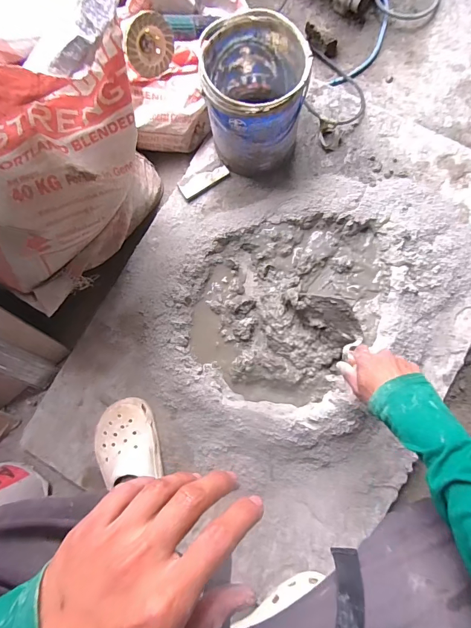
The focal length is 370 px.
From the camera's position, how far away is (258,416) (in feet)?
2.049

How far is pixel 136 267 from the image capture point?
2.398 feet

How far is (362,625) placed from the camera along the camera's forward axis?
0.372 m

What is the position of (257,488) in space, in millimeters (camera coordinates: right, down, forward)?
(38, 301, 635)

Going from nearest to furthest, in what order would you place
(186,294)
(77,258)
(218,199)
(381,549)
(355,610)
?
(355,610) < (381,549) < (77,258) < (186,294) < (218,199)

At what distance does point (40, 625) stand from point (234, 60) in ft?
2.517

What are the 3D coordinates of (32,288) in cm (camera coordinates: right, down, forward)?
(-33.7, -4.2, 61.3)

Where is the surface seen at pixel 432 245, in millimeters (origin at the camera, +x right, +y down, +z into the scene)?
(363, -127, 682)

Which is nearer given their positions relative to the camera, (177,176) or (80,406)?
(80,406)

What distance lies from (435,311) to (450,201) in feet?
0.727

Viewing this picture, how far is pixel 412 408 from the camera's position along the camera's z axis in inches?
17.20

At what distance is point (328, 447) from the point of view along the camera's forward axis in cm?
64.0

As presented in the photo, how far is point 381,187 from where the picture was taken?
71.8cm

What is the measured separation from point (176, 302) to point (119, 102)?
0.324 meters

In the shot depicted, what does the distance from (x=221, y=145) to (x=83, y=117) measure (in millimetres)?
305

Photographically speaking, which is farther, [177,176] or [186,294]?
[177,176]

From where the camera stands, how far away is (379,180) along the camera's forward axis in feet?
2.386

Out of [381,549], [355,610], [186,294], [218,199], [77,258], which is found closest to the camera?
[355,610]

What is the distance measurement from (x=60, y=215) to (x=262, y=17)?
0.444 meters

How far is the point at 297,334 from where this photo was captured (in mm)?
658

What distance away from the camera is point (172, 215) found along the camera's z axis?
0.746 metres

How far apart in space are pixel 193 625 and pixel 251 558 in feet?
1.639

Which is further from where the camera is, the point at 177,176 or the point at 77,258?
the point at 177,176
